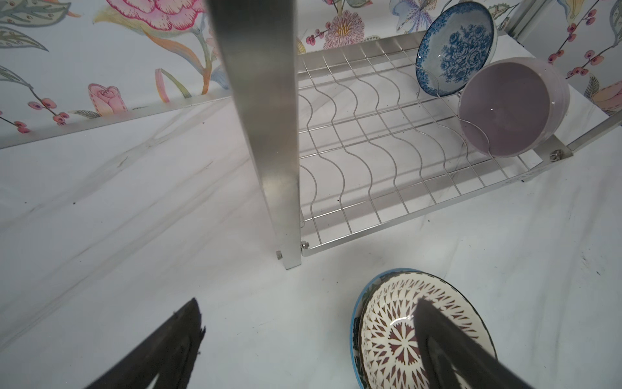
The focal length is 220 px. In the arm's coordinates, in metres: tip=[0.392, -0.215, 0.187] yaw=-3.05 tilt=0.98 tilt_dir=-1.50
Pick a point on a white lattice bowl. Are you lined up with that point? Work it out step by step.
White lattice bowl: at (389, 350)
Spot straight below the gripper: (301, 318)
Error right in the picture ≈ 0.088 m
Error up in the picture ≈ -0.027 m
Picture right, in the arm's axes = (cos(yaw), sin(yaw)) = (cos(-3.05), sin(-3.05)) = (-0.996, -0.091)
Picture up, in the arm's axes = (-sin(yaw), cos(yaw)) = (0.091, -0.996)
Move = error right · picture right + error up · picture up = 0.088 · (-0.996, -0.091) + (-0.027) · (0.091, -0.996) = (-0.090, 0.019) m
Goal = tip + move = (0.392, -0.215) + (-0.090, 0.019) = (0.302, -0.196) m
Distance to move = √((-0.090)² + 0.019²) = 0.092 m
Lined up (within 0.02 m)? 0.092 ≥ 0.02, so no
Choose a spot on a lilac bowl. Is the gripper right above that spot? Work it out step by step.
Lilac bowl: at (515, 99)
Spot straight below the gripper: (301, 318)
Error right in the picture ≈ 0.267 m
Error up in the picture ≈ 0.222 m
Picture right, in the arm's axes = (cos(yaw), sin(yaw)) = (cos(-3.05), sin(-3.05)) = (-0.996, -0.091)
Picture up, in the arm's axes = (-sin(yaw), cos(yaw)) = (0.091, -0.996)
Move = error right · picture right + error up · picture up = 0.267 · (-0.996, -0.091) + 0.222 · (0.091, -0.996) = (-0.246, -0.245) m
Goal = tip + move = (0.392, -0.215) + (-0.246, -0.245) = (0.146, -0.460) m
Distance to move = √((-0.246)² + (-0.245)²) = 0.347 m
Lined up (within 0.02 m)? 0.347 ≥ 0.02, so no
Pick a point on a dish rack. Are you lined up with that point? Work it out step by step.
Dish rack: at (383, 162)
Spot straight below the gripper: (301, 318)
Error right in the picture ≈ 0.128 m
Error up in the picture ≈ 0.199 m
Picture right, in the arm's axes = (cos(yaw), sin(yaw)) = (cos(-3.05), sin(-3.05)) = (-0.996, -0.091)
Picture up, in the arm's axes = (-sin(yaw), cos(yaw)) = (0.091, -0.996)
Move = error right · picture right + error up · picture up = 0.128 · (-0.996, -0.091) + 0.199 · (0.091, -0.996) = (-0.109, -0.210) m
Goal = tip + move = (0.392, -0.215) + (-0.109, -0.210) = (0.283, -0.425) m
Distance to move = √((-0.109)² + (-0.210)²) = 0.237 m
Lined up (within 0.02 m)? 0.237 ≥ 0.02, so no
